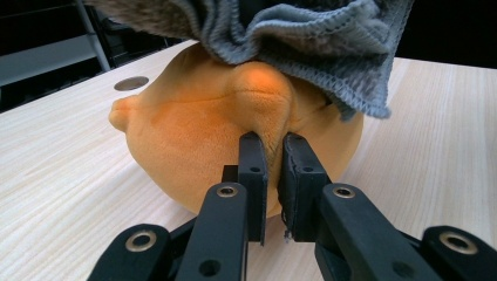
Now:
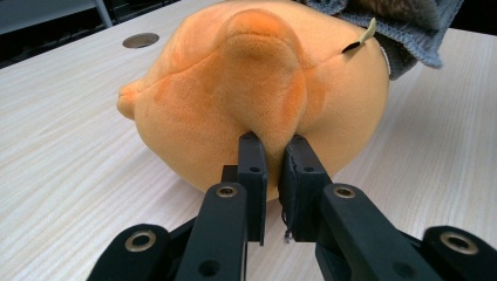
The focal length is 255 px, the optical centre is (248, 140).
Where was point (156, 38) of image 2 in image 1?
[146, 80]
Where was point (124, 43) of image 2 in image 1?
[116, 87]
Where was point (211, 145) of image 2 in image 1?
[182, 173]
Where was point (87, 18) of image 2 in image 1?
[87, 66]
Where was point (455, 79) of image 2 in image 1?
[424, 104]
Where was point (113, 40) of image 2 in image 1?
[106, 84]
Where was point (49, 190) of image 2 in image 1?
[29, 228]
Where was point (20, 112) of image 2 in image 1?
[9, 155]
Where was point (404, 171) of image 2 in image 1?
[379, 192]
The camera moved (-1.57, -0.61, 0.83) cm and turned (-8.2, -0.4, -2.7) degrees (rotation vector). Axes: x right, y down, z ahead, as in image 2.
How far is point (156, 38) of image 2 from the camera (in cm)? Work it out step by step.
In image 1: (146, 80)
Lens distortion: small
Without the rotation = (146, 80) rotated by (8.2, 0.4, 2.7) degrees = (147, 35)
Parallax in x = 147 - 156 = -9 px, too small to triangulate
Estimated depth ~ 35.7 cm
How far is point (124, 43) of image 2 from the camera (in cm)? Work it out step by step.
In image 1: (116, 87)
Lens distortion: small
Without the rotation = (116, 87) rotated by (8.2, 0.4, 2.7) degrees = (116, 41)
Parallax in x = 116 - 124 = -8 px, too small to triangulate
Estimated depth ~ 35.0 cm
